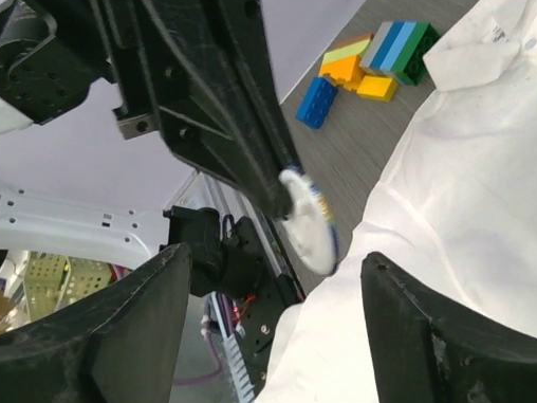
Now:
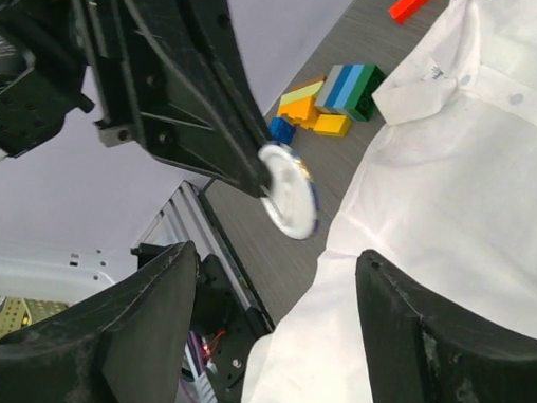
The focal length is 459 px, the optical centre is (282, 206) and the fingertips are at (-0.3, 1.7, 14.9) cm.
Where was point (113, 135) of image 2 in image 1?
[131, 127]
